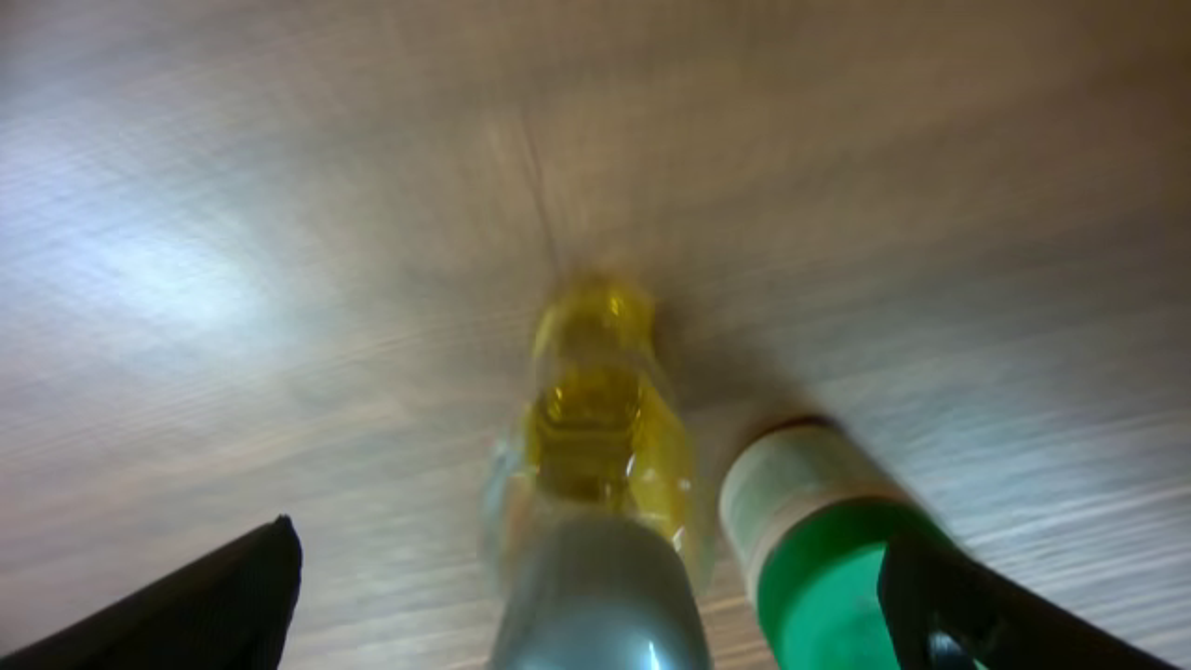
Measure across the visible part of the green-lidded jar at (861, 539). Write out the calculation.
True span ~ 5.8 cm
Opposite edges: (746, 583), (925, 515)
Span in pixels = sqrt((925 - 746)**2 + (583 - 515)**2) = 191 px
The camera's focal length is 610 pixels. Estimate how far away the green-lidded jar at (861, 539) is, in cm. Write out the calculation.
Depth = focal length * true span / span in pixels = 610 * 5.8 / 191 = 18.5 cm
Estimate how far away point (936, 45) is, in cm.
20.6
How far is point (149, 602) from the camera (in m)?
0.07
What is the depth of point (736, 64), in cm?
20.7
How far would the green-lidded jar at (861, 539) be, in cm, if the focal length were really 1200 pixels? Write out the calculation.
Depth = focal length * true span / span in pixels = 1200 * 5.8 / 191 = 36.4 cm
